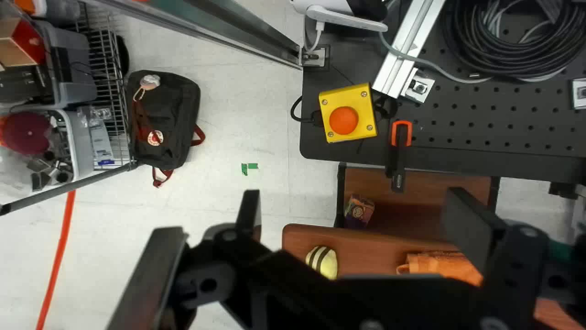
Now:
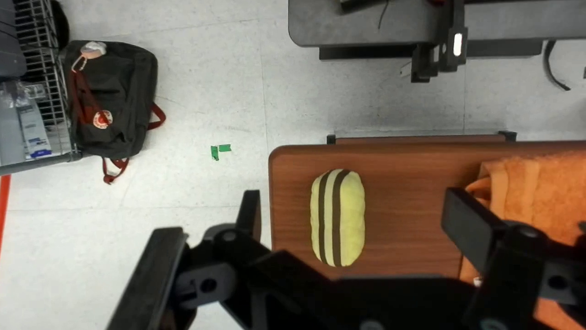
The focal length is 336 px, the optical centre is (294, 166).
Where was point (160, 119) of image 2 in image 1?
[200, 138]
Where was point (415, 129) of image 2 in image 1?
hidden
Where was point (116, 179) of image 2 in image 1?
[162, 184]
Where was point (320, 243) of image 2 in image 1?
hidden
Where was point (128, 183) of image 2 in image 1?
[172, 188]
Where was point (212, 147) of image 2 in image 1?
[242, 164]
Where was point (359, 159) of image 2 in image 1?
[337, 240]
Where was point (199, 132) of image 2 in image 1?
[232, 151]
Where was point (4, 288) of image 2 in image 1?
[70, 263]
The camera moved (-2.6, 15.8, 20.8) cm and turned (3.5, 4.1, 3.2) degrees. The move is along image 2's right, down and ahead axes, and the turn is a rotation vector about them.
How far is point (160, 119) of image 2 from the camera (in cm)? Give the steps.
In image 1: (200, 138)
Lens distortion: small
Corrected for the turn = (200, 138) rotated by (-3.5, -4.1, -3.2) degrees = (173, 164)
Parallax in y = 164 - 119 = 45 px
Pixels from centre = 164 - 166 = -2 px
Depth = (focal length * move down - pixels from centre * move ahead) / parallax = (336 * 15.8 - (-2) * 20.8) / 45 = (5308.8 - (-41.6)) / 45 = 5350.4 / 45 = 118.9 cm
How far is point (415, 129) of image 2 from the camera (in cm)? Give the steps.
In image 1: hidden, so can't triangulate
Depth ~ 107.7 cm
